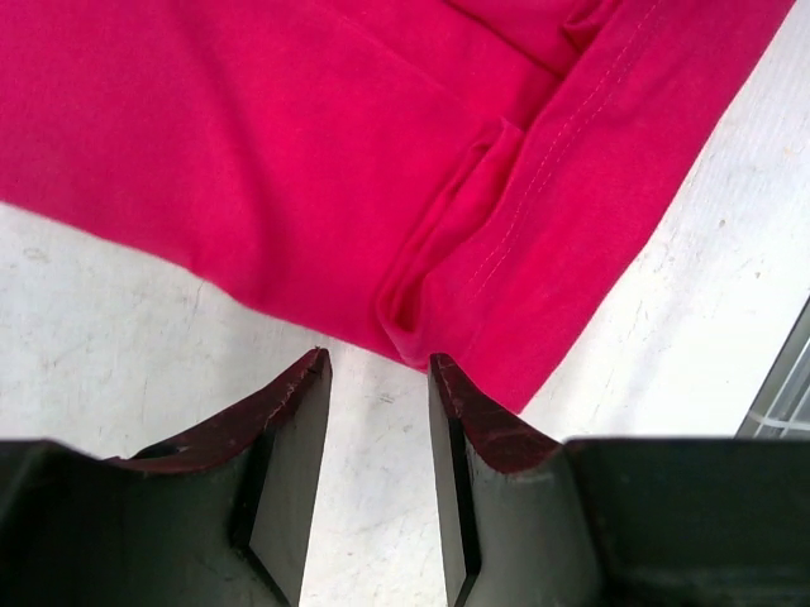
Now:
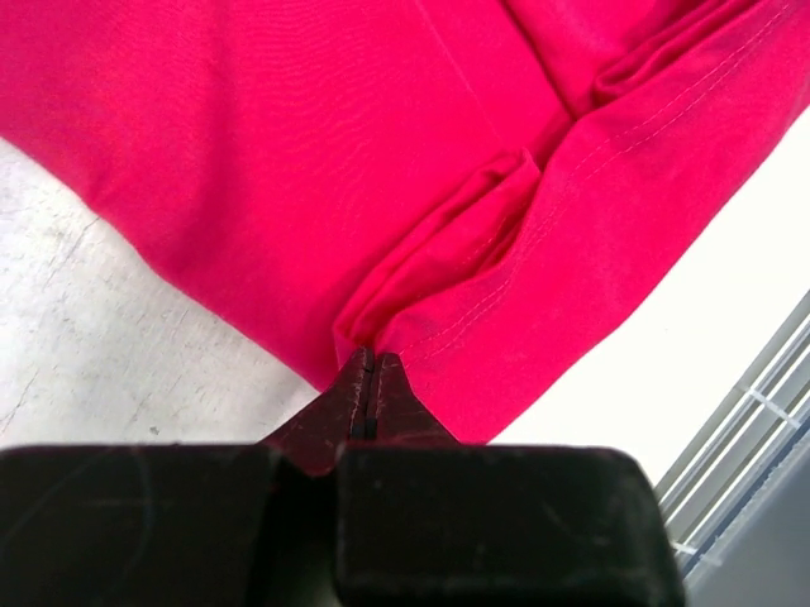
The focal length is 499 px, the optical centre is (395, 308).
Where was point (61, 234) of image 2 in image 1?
[185, 299]
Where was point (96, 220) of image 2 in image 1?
[202, 282]
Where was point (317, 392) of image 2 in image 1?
[400, 363]
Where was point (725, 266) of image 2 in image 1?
[775, 138]
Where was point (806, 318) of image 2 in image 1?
out of view
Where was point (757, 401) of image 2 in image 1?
out of view
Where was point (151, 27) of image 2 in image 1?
[193, 140]
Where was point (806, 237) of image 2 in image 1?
out of view
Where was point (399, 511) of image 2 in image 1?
on the gripper
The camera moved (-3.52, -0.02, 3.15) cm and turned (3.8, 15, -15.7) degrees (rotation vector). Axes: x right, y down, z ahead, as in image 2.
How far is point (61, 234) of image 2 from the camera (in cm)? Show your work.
Match in image 1: (185, 299)
Lens distortion: small
With the camera's turn undone = (185, 299) rotated by (-3.8, -15, 15.7) degrees = (18, 248)
Disparity in x = 18 - 61 = -43 px
Pixels from centre = 18 - 395 = -377 px
Depth = (focal length * move right - pixels from centre * move ahead) / disparity = (499 * (-3.52) - (-377) * 3.15) / (-43) = (-1756.48 - (-1187.55)) / (-43) = -568.93 / (-43) = 13.2 cm
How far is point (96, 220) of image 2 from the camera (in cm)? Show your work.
Match in image 1: (202, 282)
Lens distortion: small
With the camera's turn undone = (202, 282) rotated by (-3.8, -15, 15.7) degrees = (47, 235)
Disparity in x = 47 - 96 = -49 px
Pixels from centre = 47 - 395 = -348 px
Depth = (focal length * move right - pixels from centre * move ahead) / disparity = (499 * (-3.52) - (-348) * 3.15) / (-49) = (-1756.48 - (-1096.2)) / (-49) = -660.28 / (-49) = 13.5 cm
